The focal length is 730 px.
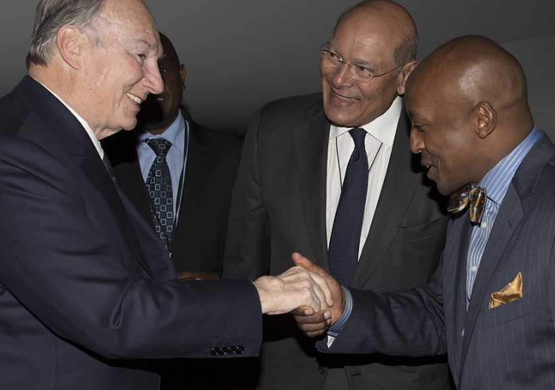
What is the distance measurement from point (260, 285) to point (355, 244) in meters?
0.56

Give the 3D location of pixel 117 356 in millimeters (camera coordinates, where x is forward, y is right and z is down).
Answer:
(1509, -327, 332)

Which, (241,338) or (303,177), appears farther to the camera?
(303,177)

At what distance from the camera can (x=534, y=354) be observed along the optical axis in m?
1.44

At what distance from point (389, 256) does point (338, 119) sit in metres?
0.44

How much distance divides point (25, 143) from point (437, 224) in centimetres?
123

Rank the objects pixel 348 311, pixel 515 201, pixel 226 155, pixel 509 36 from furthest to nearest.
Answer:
1. pixel 509 36
2. pixel 226 155
3. pixel 348 311
4. pixel 515 201

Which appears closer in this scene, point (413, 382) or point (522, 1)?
point (413, 382)

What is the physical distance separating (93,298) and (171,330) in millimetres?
181

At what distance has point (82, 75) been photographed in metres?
1.65

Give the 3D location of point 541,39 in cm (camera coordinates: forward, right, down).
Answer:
(482, 175, -104)

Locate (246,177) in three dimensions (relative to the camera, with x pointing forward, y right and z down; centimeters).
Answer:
(241, -10, -5)

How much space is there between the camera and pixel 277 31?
396 cm

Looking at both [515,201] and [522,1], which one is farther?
[522,1]

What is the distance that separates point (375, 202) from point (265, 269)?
51 cm

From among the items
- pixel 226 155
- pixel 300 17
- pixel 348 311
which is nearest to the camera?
pixel 348 311

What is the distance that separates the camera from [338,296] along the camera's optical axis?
6.55 ft

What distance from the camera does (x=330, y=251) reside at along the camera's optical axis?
7.41 ft

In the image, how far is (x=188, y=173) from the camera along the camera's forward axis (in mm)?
2679

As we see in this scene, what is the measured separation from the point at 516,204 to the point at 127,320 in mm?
845

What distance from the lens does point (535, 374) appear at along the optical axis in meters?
1.45

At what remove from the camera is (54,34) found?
163 cm

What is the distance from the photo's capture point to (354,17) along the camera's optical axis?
227 centimetres
